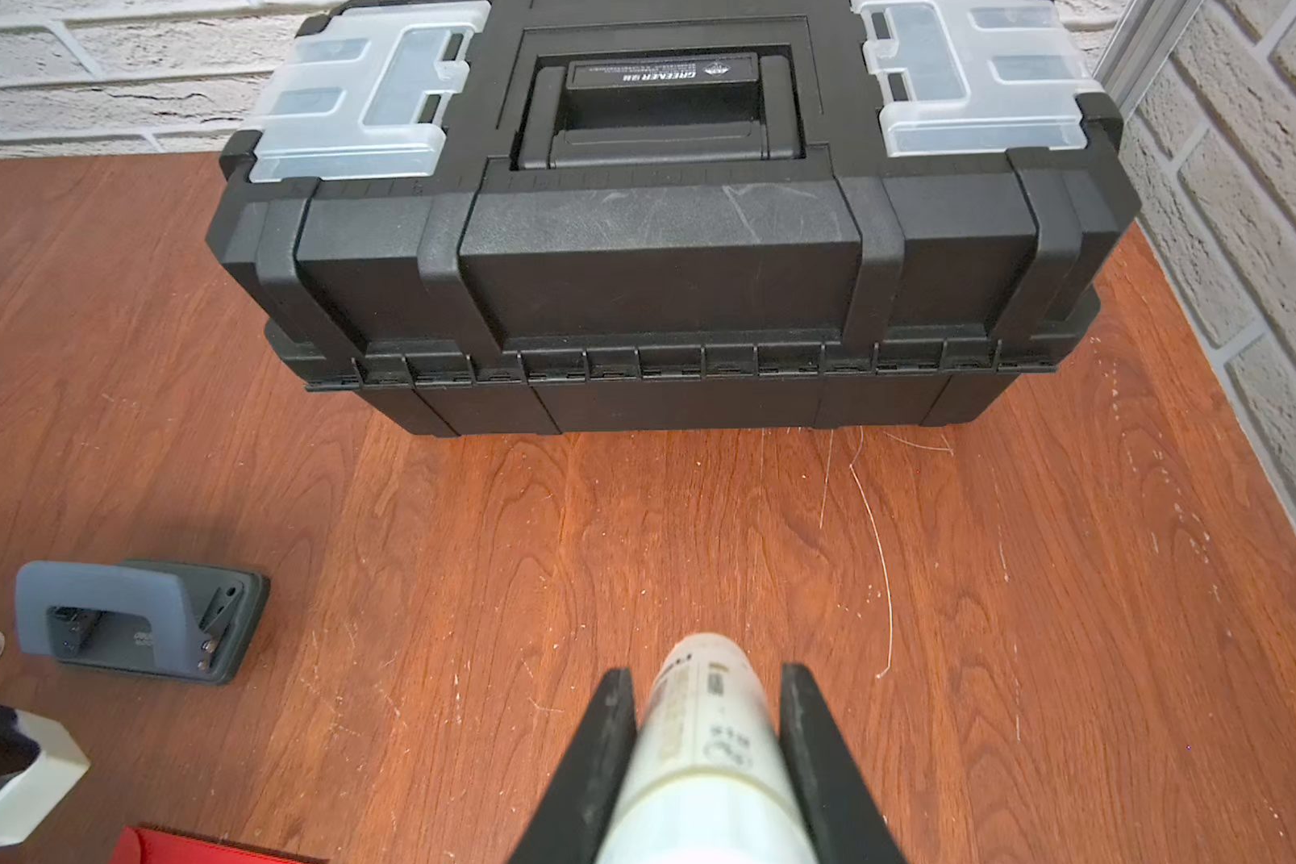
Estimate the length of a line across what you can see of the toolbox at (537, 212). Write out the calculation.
Physical span ≈ 38.3 cm
Opposite edges: (209, 230), (1129, 181)
Span in pixels = √((1129 − 209)² + (230 − 181)²) = 921 px
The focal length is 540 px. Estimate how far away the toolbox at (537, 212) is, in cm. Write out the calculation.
Depth = focal length × physical span ÷ span in pixels = 540 × 38.3 ÷ 921 = 22.5 cm
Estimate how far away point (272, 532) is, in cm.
34.5
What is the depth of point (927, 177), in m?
0.215
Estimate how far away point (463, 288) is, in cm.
23.1
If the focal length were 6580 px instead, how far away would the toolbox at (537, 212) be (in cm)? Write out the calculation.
Depth = focal length × physical span ÷ span in pixels = 6580 × 38.3 ÷ 921 = 273.6 cm
